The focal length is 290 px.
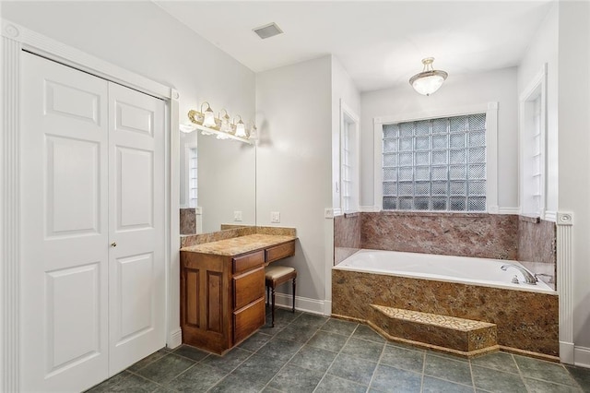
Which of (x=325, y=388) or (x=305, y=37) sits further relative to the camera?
(x=305, y=37)

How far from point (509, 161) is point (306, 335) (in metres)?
2.94

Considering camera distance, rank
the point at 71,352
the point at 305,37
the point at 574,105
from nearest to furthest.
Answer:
the point at 71,352, the point at 574,105, the point at 305,37

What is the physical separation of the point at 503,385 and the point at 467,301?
26.3 inches

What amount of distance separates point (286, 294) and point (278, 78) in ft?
8.04

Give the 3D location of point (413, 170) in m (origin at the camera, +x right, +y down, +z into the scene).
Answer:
(1.56, -0.35, 3.87)

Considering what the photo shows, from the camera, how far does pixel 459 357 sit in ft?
7.42

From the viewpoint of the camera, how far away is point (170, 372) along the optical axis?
6.69 ft

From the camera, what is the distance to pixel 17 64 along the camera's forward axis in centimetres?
153

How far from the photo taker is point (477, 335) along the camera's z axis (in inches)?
91.0

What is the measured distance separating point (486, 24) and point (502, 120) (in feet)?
4.25

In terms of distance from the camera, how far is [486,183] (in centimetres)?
346

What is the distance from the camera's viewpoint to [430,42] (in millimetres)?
2770

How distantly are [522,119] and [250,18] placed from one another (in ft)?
9.68

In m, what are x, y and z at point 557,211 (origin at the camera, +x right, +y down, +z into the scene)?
(1.95, 0.11, 2.18)

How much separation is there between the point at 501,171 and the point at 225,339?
3.42m

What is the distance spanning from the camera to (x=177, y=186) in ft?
7.97

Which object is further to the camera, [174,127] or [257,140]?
[257,140]

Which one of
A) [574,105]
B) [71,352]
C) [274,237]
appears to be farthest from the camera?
[274,237]

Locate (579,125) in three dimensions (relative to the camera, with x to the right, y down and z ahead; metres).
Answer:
(2.07, -0.52, 2.13)

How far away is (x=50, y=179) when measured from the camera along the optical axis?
167 centimetres

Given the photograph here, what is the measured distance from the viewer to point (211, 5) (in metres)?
2.28

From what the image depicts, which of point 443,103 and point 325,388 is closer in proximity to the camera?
point 325,388
